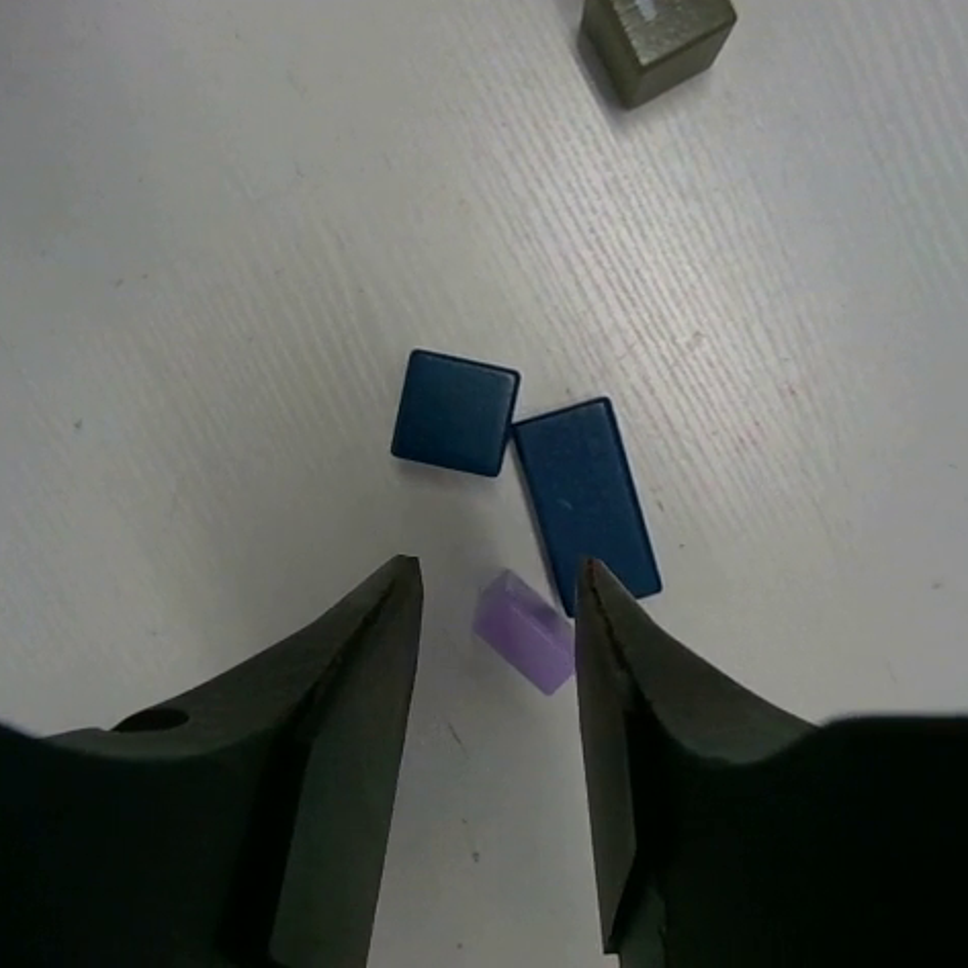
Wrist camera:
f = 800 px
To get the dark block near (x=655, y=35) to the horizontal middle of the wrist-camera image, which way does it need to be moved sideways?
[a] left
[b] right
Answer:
[a]
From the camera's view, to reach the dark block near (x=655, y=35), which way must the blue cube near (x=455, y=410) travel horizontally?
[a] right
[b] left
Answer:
[a]
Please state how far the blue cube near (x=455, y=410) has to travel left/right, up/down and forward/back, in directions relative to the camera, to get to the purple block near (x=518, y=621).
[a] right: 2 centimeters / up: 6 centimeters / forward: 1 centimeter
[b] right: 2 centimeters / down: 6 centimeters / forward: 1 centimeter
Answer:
[b]
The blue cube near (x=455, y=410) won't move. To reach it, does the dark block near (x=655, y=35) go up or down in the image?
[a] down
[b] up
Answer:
[a]
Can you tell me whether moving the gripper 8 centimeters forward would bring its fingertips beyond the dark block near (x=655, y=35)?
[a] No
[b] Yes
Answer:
[a]
